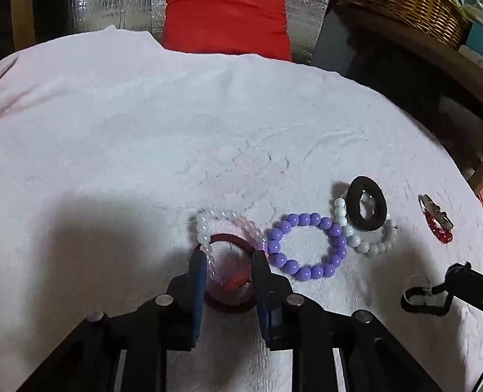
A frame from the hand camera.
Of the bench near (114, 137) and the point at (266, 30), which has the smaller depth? The bench near (114, 137).
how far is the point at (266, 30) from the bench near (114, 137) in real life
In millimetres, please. ~615 mm.
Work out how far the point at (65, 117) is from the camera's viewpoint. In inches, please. ~8.7 in.
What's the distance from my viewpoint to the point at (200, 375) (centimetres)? ~9.0 cm.
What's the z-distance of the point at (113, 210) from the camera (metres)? ~0.146 m.
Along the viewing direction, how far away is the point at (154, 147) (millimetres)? ~194 mm.
